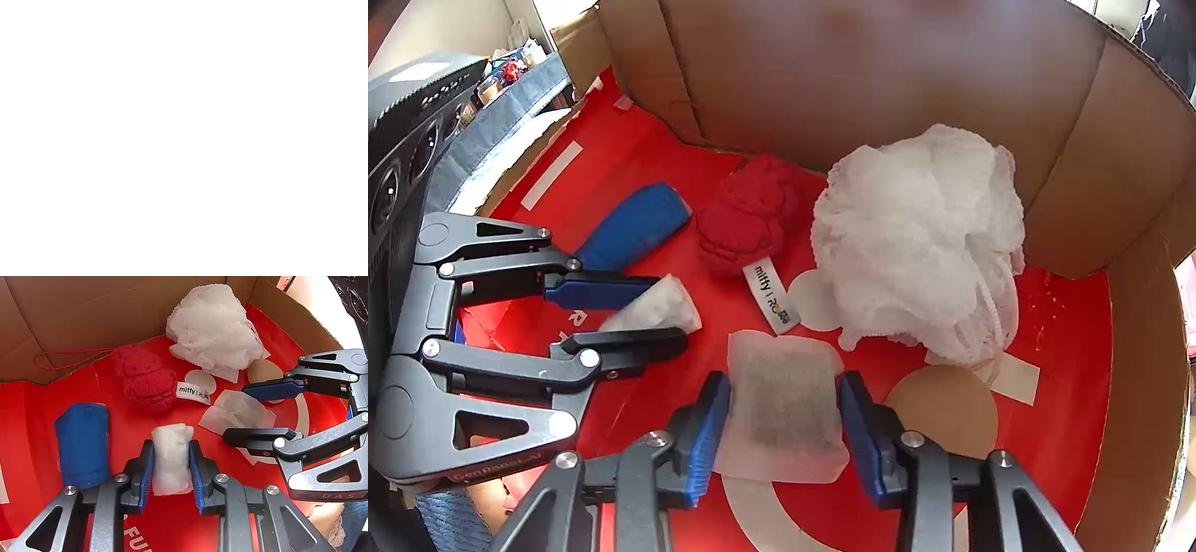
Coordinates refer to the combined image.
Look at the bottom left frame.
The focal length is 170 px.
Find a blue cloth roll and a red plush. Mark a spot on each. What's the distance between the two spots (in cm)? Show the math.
Blue cloth roll: at (84, 444), depth ≈ 11.3 cm
Red plush: at (148, 381), depth ≈ 12.7 cm
Gap in the image plane ≈ 6.8 cm
Depth gap = 12.7 - 11.3 = 1.4 cm
Distance = √(gap in the image plane² + depth gap²) = √(6.8² + 1.4²) = 6.9 cm
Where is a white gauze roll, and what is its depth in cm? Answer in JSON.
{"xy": [171, 458], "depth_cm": 10.6}
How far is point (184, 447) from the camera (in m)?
0.111
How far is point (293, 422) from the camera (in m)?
0.147
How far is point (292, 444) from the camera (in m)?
0.076
